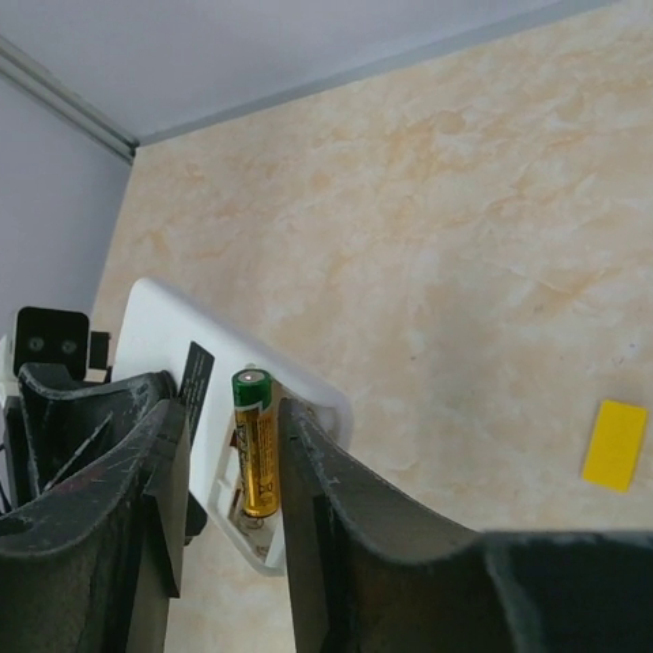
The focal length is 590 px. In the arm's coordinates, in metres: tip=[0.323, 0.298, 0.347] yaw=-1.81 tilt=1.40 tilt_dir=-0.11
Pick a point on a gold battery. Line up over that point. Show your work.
Gold battery: at (256, 421)
Where the gripper would land: (247, 418)
Gap right in the picture ≈ 0.001 m
Gap up in the picture ≈ -0.001 m
Picture right, in the arm's axes = (cos(yaw), sin(yaw)) = (cos(-1.81), sin(-1.81)) = (-0.237, -0.972)
Picture up, in the arm's axes = (-sin(yaw), cos(yaw)) = (0.972, -0.237)
Move = gap right * picture right + gap up * picture up = 0.001 * (-0.237, -0.972) + (-0.001) * (0.972, -0.237) = (-0.001, -0.001) m
New position = tip + move = (0.323, 0.298) + (-0.001, -0.001) = (0.322, 0.297) m
Length of the move = sqrt((-0.001)^2 + (-0.001)^2) = 0.001 m
Lined up before moving (within 0.02 m)? 0.001 < 0.02, so yes
